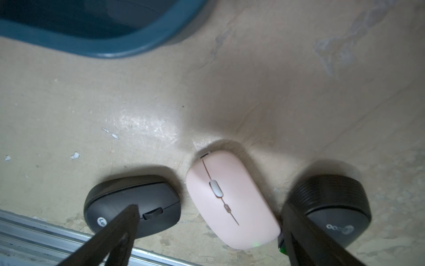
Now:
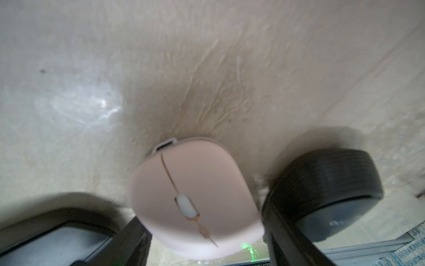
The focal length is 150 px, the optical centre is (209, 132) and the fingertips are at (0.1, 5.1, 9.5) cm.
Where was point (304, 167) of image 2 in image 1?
[309, 182]
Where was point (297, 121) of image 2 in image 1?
[304, 150]
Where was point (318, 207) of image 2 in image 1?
[318, 208]
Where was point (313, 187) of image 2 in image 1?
[314, 194]
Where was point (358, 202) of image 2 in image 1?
[349, 211]
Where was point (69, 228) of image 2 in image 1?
[164, 184]
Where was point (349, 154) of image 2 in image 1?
[342, 179]
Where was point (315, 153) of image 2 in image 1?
[319, 175]
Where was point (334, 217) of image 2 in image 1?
[330, 220]
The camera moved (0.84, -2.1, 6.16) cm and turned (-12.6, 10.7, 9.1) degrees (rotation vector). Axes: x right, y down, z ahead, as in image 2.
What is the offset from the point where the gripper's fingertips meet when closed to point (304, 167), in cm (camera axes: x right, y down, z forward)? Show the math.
In image 1: (309, 182)
Lens distortion: small
With the camera's turn undone = (309, 182) rotated by (12.6, -10.7, -9.1) degrees = (273, 132)
Disparity in y = 132 − 167 = -35 px
Pixels from centre = 132 − 132 = 0 px
Depth = (focal length × move down − pixels from centre × move ahead) / disparity = (150 × (-2.1) − 0 × 6.16) / (-35) = (-315 − 0) / (-35) = -315 / (-35) = 9.0 cm
Right of the camera = (x − centre x) × depth / focal length = (304 − 209) × 9.0 / 150 = 5.7 cm
Down from the camera = (y − centre y) × depth / focal length = (167 − 132) × 9.0 / 150 = 2.1 cm
Offset = (right, down, depth) − fingertips = (5.7, 2.1, 9.0) − (0.1, 5.1, 9.5) = (5.6, -3.0, -0.5) cm
Between the fingers? no
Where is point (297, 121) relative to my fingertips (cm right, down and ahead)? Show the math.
In image 1: (304, 150)
Lens distortion: small
With the camera's turn undone = (304, 150) rotated by (12.6, -10.7, -9.1) degrees = (268, 105)
Disparity in x = 268 − 297 = -29 px
Pixels from centre = 268 − 209 = 59 px
Depth = (focal length × move right − pixels from centre × move ahead) / disparity = (150 × 0.84 − 59 × 6.16) / (-29) = (126 − 363.44) / (-29) = -237.44 / (-29) = 8.2 cm
Right of the camera = (x − centre x) × depth / focal length = (297 − 209) × 8.2 / 150 = 4.8 cm
Down from the camera = (y − centre y) × depth / focal length = (121 − 132) × 8.2 / 150 = -0.6 cm
Offset = (right, down, depth) − fingertips = (4.8, -0.6, 8.2) − (0.1, 5.1, 9.5) = (4.7, -5.7, -1.3) cm
Between the fingers? no
